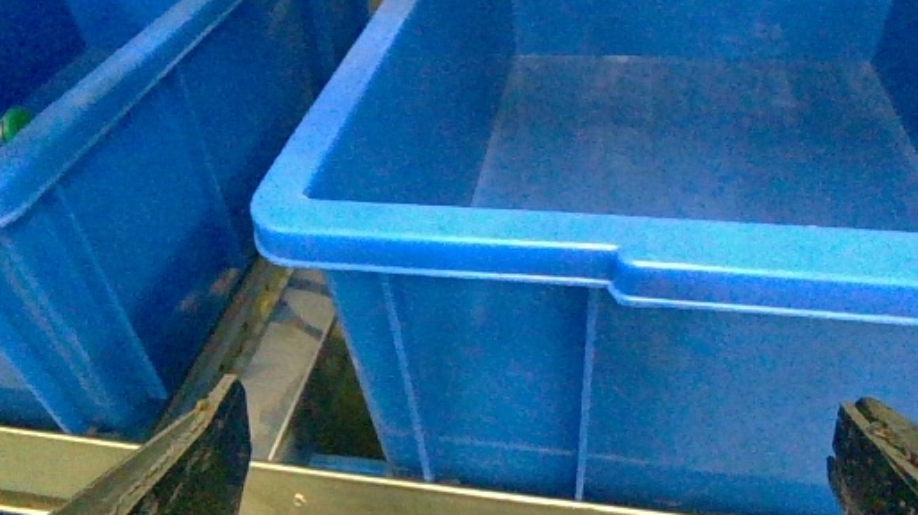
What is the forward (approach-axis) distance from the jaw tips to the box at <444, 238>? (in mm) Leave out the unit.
109

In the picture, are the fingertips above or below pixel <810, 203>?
below

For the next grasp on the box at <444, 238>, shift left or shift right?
left

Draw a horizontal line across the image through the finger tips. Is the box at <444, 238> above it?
yes

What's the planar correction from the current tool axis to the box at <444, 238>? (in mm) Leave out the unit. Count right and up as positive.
(-19, -31)

